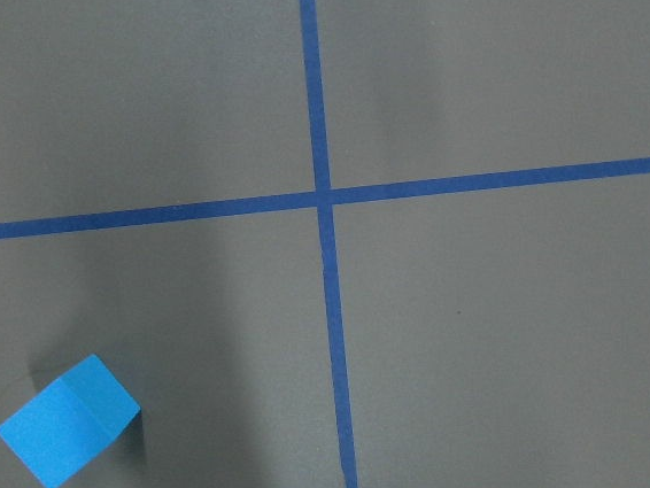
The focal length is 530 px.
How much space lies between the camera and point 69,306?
34.2 centimetres

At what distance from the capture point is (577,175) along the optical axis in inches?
13.69

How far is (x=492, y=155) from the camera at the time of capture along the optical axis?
34.5cm

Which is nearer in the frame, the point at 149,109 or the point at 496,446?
the point at 149,109

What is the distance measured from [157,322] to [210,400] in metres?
0.062

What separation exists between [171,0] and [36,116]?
0.113 meters

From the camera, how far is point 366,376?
1.155 feet

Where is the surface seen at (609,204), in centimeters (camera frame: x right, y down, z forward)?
(18.6, -2.6, 34.9)

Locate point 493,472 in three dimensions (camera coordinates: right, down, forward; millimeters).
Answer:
(114, 155, 359)

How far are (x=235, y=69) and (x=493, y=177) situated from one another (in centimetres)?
17.9

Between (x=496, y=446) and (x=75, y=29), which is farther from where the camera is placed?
(x=496, y=446)

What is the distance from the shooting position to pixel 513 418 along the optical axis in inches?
14.06

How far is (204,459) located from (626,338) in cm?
29.3

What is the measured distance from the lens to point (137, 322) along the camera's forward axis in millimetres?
345

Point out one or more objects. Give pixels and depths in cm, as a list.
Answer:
- blue block (68, 423): 29.3 cm

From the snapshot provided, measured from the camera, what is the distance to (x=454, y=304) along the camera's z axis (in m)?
0.351

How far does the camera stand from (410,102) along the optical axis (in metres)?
0.341
